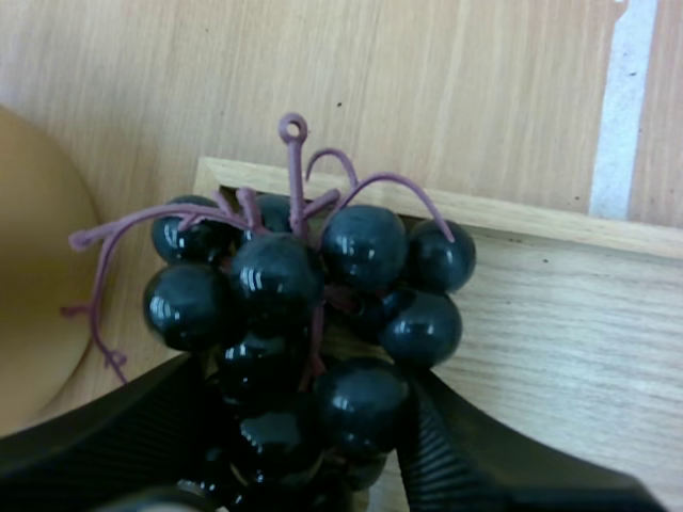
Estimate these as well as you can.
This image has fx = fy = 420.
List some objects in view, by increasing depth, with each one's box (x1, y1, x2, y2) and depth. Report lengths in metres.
1. beige round container: [0, 108, 97, 435], 0.124 m
2. wooden tray: [194, 158, 683, 511], 0.127 m

